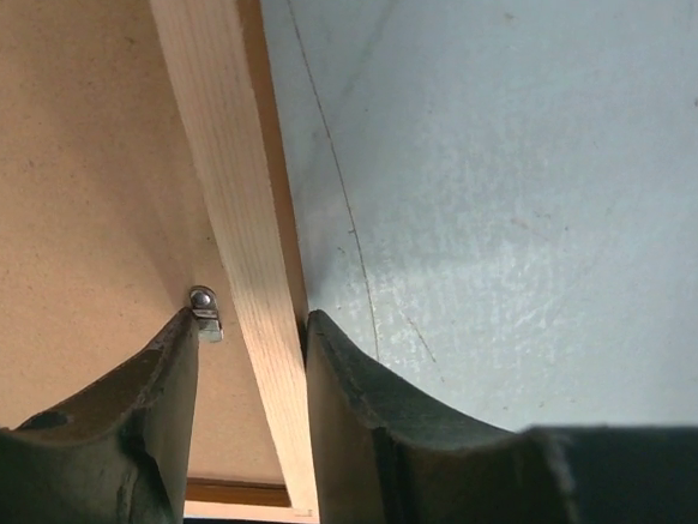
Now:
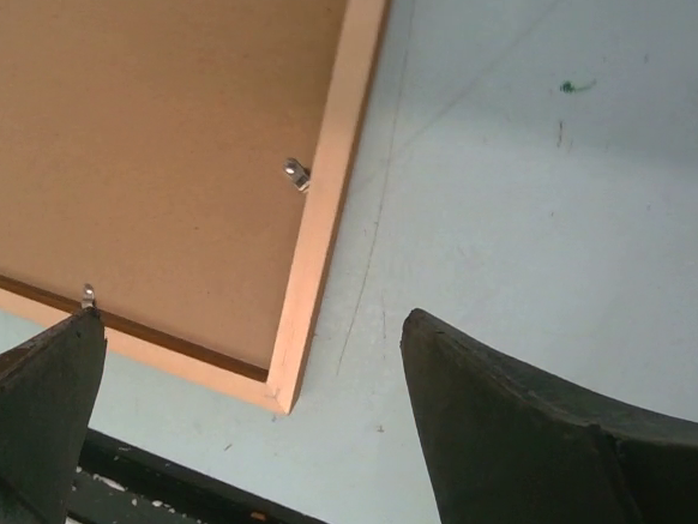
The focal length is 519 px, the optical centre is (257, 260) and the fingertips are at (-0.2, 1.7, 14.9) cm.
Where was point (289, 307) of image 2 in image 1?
[274, 424]
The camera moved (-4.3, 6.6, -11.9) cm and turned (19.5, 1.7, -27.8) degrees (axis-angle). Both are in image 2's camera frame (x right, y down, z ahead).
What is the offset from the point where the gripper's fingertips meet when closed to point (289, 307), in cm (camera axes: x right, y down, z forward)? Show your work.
Same point in image 1: (274, 424)
Lens distortion: small
Without the rotation = (274, 424) rotated by (-19.5, -1.7, 27.8) degrees = (119, 626)
Shift in y = 626 − 307 = 319 px
Pixels from centre = 626 − 260 = 366 px
Depth = (focal length × move down − pixels from centre × move ahead) ÷ shift = (519 × 6.6 − 366 × (-11.9)) ÷ 319 = (3425.4 − (-4355.4)) ÷ 319 = 7780.8 ÷ 319 = 24.4 cm
Right of the camera = (x − centre x) × depth ÷ focal length = (289 − 257) × 24.4 ÷ 519 = 1.5 cm
Down from the camera = (y − centre y) × depth ÷ focal length = (307 − 260) × 24.4 ÷ 519 = 2.2 cm
Offset = (right, down, depth) − fingertips = (1.5, 2.2, 24.4) − (-0.2, 1.7, 14.9) = (1.7, 0.5, 9.5) cm
Is that point where the fingertips would close? no
